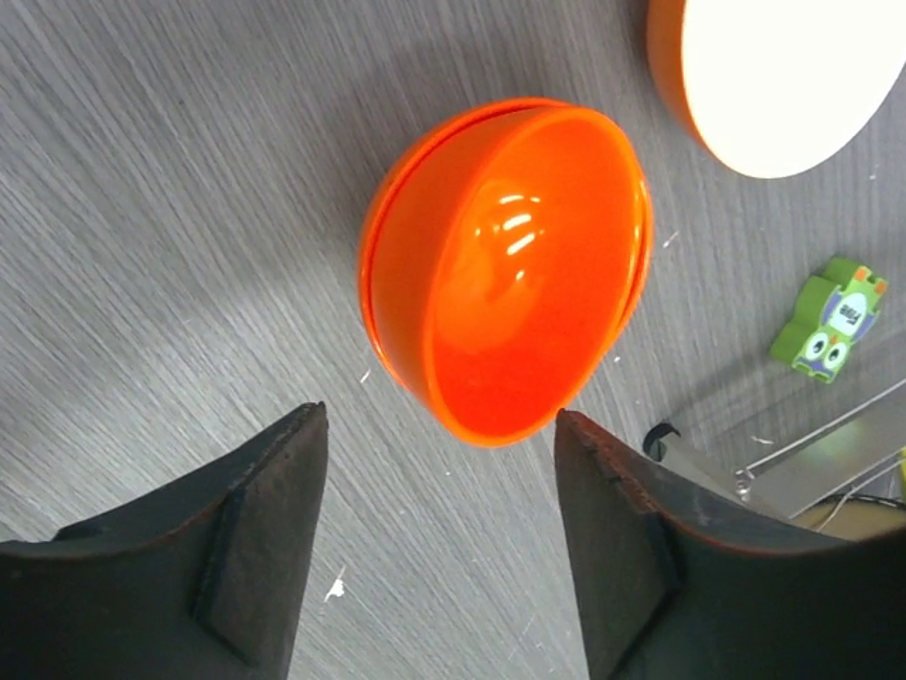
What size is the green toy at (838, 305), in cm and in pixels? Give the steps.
Real size ≈ 7.0 cm
Edge pixels: (802, 372), (861, 264)
Size in the image = √((861 − 802)² + (372 − 264)²) = 123 px
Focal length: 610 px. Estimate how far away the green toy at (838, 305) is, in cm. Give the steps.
Distance from the camera = focal length × real size ÷ size in the image = 610 × 7.0 ÷ 123 = 34.7 cm
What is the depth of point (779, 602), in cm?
5.0
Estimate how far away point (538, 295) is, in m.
0.232
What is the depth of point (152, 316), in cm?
22.3
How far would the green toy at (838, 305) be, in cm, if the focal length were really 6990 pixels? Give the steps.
Distance from the camera = focal length × real size ÷ size in the image = 6990 × 7.0 ÷ 123 = 397.8 cm
